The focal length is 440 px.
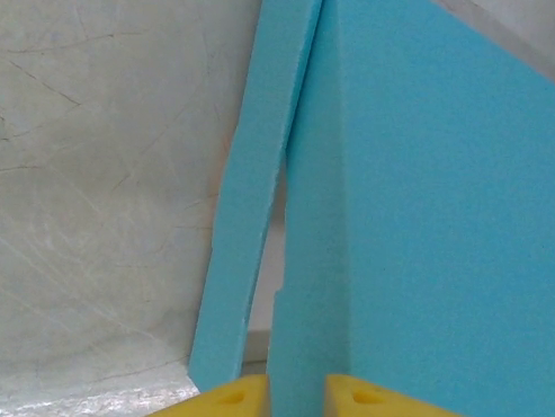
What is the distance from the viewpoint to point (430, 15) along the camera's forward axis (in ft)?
0.450

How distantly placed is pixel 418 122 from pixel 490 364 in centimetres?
8.2

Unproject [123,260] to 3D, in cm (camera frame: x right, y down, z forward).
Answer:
(-4.5, 1.5, 13.0)

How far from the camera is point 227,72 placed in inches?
5.33

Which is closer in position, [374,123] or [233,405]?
[233,405]

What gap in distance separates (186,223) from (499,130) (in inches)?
4.46

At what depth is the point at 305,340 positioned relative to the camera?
11.5 cm

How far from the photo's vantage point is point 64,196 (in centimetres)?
11.8

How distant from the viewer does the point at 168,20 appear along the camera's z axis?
0.123 m

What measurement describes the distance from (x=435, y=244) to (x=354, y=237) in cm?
3.3

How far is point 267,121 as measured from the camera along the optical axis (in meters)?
0.124

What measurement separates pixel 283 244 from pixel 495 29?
14.3 cm

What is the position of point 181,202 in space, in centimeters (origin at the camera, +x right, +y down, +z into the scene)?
(-2.9, -0.2, 13.6)

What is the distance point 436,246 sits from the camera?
129 millimetres

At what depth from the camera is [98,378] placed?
5.24 inches

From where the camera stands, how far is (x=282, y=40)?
12.3cm

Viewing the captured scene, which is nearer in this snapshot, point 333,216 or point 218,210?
point 333,216

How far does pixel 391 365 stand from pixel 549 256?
0.324ft

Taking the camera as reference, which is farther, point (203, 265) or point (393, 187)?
point (203, 265)

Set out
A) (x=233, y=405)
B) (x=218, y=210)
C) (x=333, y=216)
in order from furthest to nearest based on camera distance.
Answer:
(x=218, y=210) → (x=333, y=216) → (x=233, y=405)

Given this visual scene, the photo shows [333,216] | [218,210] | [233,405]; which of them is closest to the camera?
[233,405]

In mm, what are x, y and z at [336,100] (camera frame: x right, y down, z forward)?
(15, -27, 113)

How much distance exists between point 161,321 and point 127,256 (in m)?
0.025
